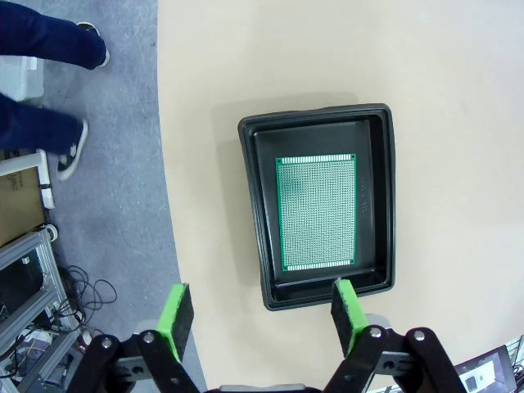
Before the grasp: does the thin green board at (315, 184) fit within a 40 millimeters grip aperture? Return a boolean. false
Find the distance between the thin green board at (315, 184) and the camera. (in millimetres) 284
